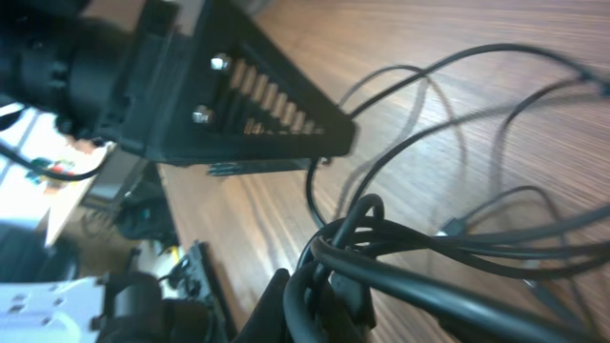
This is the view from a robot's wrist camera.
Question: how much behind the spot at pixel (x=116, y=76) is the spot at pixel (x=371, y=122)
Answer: Roughly 27.0 centimeters.

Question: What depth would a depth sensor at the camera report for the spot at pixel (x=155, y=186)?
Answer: Roughly 212.4 centimeters.

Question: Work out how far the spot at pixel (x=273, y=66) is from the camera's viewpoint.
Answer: Roughly 12.0 centimeters.

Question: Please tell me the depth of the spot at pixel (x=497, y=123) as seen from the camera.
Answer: Roughly 28.7 centimeters.

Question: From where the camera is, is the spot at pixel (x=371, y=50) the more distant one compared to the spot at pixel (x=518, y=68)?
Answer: Yes.

